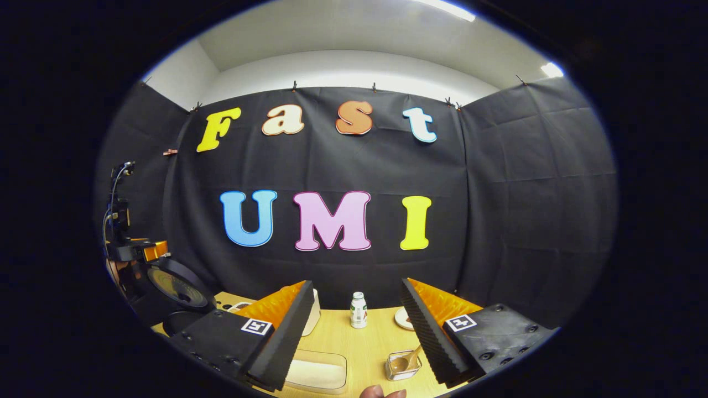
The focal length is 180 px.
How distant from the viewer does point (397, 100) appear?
1009 millimetres

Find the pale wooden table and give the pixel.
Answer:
(359, 342)

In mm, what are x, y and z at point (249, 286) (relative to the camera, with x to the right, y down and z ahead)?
(-561, 499, 727)

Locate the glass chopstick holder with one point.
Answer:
(402, 366)

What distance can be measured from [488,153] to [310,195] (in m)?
1.130

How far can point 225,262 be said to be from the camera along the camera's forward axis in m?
0.695

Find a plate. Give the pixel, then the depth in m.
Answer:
(402, 318), 0.593 m

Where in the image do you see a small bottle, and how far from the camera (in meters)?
(358, 309), 0.541 meters

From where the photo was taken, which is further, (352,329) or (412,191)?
(412,191)

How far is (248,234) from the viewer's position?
74.9cm

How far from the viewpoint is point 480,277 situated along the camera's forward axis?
78.0 cm

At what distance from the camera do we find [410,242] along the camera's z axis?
0.888 m

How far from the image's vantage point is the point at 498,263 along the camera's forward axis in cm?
69.7

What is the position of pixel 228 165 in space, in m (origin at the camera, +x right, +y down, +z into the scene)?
(-0.662, -0.227, 0.739)

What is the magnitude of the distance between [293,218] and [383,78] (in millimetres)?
1356

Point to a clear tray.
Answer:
(315, 371)

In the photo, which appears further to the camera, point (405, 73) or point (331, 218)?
point (405, 73)

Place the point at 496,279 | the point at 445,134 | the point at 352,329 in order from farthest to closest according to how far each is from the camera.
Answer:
the point at 445,134 > the point at 496,279 > the point at 352,329

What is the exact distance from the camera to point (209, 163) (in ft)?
2.324

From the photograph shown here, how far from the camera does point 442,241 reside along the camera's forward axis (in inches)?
36.08

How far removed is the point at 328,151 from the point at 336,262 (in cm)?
63.4

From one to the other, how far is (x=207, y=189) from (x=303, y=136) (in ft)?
2.054
